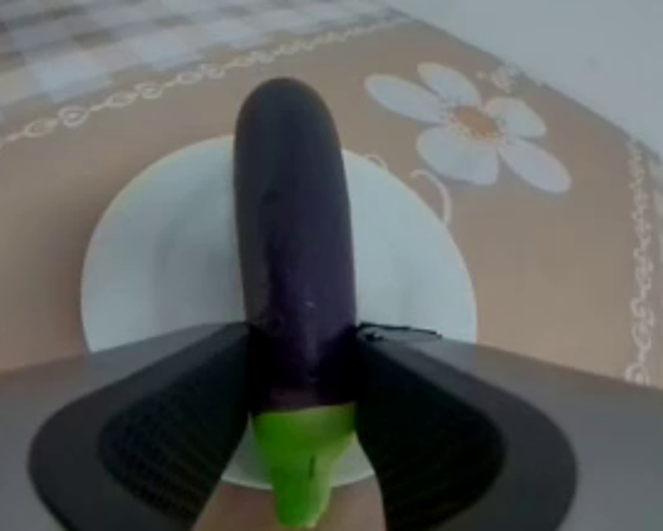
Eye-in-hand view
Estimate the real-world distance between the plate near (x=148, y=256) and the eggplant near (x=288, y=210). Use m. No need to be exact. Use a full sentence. In the real scene, the plate near (x=148, y=256) and the eggplant near (x=288, y=210) are separated by 0.08 metres, point to point.
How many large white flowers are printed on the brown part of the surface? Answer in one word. One
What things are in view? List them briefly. eggplant, plate, patterned tablecloth, gripper jaws
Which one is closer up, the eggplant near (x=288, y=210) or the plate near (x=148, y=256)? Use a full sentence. Comparing the eggplant near (x=288, y=210) with the plate near (x=148, y=256), the nearer to the camera is the eggplant.
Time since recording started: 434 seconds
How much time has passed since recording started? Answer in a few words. 434 seconds
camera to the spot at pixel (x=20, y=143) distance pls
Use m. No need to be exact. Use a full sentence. The camera is separated from the spot at pixel (x=20, y=143) by 0.17 metres.
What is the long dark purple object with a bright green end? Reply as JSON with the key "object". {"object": "eggplant"}
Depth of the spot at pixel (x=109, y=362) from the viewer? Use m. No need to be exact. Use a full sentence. The range from the camera to the spot at pixel (x=109, y=362) is 0.08 metres.
